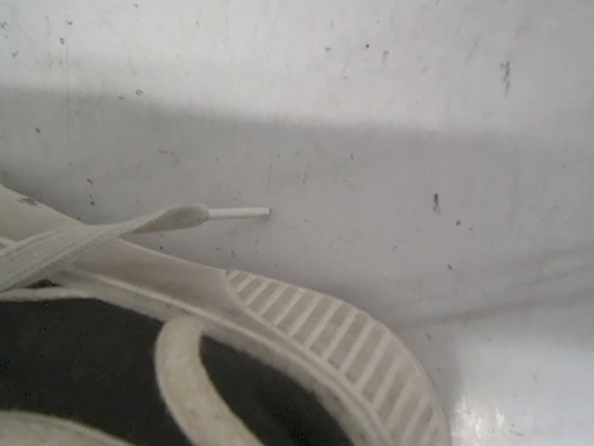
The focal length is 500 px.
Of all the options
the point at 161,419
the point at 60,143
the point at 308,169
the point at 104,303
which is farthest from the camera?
the point at 60,143

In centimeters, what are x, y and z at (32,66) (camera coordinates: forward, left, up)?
(15.6, 8.4, 4.6)

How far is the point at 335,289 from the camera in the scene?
137mm

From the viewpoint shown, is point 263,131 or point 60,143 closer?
point 263,131

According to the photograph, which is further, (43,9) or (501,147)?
(43,9)

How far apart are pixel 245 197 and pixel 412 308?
0.176 ft

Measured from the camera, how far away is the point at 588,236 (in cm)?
11.6

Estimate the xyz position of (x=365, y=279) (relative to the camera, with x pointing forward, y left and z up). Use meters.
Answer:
(0.134, -0.018, -0.014)

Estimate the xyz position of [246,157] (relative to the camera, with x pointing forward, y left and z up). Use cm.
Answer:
(13.8, 1.4, 1.7)

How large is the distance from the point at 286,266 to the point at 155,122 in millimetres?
55

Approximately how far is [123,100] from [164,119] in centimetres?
1.5

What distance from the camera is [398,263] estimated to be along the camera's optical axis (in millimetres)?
130

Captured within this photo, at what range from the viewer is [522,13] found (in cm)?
11.2

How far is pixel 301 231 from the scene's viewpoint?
137 mm

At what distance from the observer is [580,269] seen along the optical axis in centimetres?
11.7

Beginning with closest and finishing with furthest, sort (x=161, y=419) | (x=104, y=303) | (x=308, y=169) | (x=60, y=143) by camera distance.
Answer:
(x=161, y=419) < (x=104, y=303) < (x=308, y=169) < (x=60, y=143)

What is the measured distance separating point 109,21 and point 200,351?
9.9 cm

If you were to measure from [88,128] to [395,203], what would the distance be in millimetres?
97

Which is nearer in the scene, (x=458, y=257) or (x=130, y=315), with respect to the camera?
(x=130, y=315)

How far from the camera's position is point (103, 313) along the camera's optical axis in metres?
0.106

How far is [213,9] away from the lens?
0.439 feet

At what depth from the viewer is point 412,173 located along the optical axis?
0.411ft
